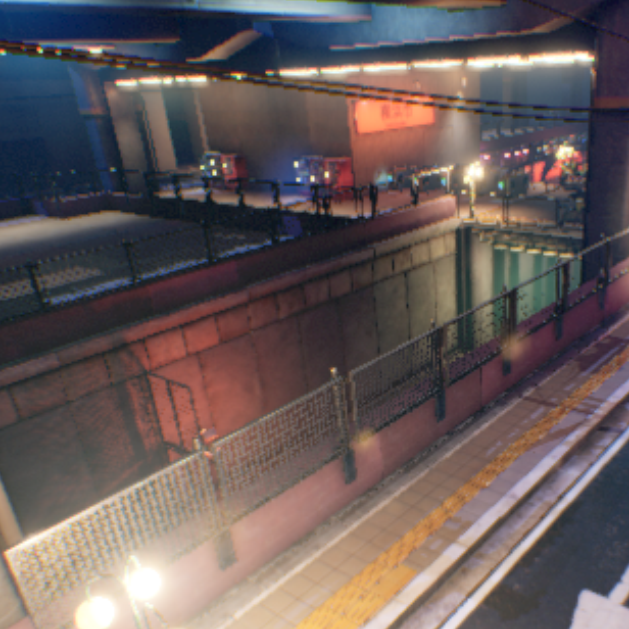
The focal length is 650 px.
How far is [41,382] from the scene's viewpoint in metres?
17.7

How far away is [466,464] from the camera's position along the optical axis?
1065 centimetres

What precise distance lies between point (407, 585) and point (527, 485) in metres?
2.91

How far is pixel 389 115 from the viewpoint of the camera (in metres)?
36.9

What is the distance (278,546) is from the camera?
9066 millimetres

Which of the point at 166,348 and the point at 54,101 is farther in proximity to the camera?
the point at 54,101

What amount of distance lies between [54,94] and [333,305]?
34.5 metres

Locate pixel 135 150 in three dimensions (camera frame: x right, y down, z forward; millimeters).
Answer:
(-9945, -9222, 42396)

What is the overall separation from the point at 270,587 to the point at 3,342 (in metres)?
11.3

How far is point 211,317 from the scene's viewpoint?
20.9 meters

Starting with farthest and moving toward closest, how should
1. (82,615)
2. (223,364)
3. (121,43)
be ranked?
(121,43) → (223,364) → (82,615)

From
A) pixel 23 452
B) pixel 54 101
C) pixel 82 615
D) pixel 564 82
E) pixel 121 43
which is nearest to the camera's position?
pixel 82 615

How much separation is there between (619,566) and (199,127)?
183ft

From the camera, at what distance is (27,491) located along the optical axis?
17.8m

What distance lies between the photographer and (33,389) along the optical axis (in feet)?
57.6

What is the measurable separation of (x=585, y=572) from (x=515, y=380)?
565cm

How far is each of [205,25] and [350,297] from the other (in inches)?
556

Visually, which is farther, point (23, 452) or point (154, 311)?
point (154, 311)

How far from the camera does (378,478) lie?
411 inches

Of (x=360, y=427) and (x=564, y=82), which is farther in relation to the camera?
(x=564, y=82)

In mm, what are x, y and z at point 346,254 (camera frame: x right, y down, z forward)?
(1333, -2076, 24672)

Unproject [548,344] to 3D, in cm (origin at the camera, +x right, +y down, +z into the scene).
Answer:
(528, 68, 1407)

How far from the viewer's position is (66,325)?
18133 millimetres
